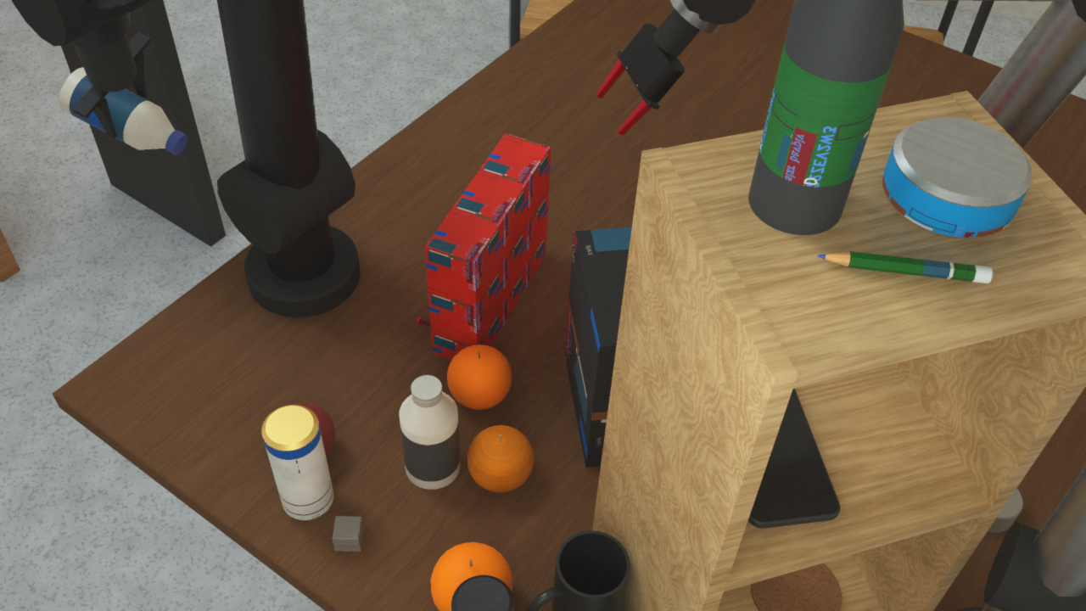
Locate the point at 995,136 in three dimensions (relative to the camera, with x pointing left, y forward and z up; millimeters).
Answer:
(-289, 672, 108)

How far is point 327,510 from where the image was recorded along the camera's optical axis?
1.082m

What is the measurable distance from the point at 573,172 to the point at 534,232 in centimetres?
22.0

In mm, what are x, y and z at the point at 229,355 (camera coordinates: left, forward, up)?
(363, 1221, -58)

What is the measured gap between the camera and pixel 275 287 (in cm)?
124.7

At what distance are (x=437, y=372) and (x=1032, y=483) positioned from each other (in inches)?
26.16

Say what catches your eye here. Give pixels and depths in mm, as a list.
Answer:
- bottle (125, 116): 1331 mm
- can (956, 177): 644 mm

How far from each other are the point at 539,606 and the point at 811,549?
0.265 meters

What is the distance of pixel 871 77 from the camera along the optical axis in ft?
1.875

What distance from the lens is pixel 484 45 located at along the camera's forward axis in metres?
3.031

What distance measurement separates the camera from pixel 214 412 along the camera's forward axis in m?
1.166

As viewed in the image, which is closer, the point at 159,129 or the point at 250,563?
the point at 159,129

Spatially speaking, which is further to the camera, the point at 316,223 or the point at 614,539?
the point at 316,223

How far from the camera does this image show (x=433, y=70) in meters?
2.943

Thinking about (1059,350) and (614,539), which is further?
(614,539)

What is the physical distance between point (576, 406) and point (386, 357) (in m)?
0.233

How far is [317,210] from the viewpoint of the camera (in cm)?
117.4

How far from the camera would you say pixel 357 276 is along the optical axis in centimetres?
129.1
